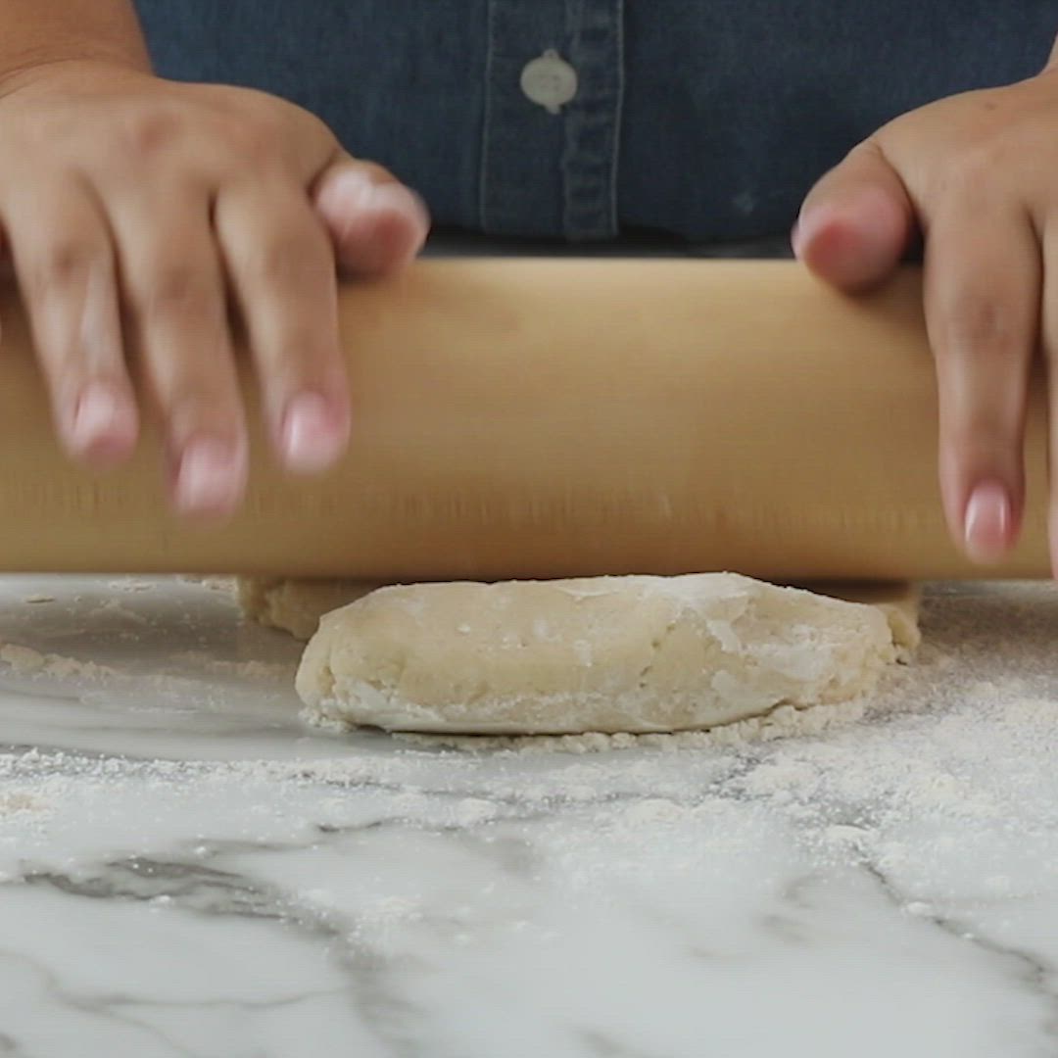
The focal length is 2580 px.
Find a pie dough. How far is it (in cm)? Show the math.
Pixel: (585, 652)
Edges: (257, 610), (913, 643)
Size in the image = √((913 − 257)² + (643 − 610)²) = 657 px
Actual size ≈ 13.5 cm
Distance from the camera = focal length × actual size ÷ size in the image = 2580 × 13.5 ÷ 657 = 53.0 cm
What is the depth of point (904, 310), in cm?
56.1
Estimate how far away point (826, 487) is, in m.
0.568
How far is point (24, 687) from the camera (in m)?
0.562
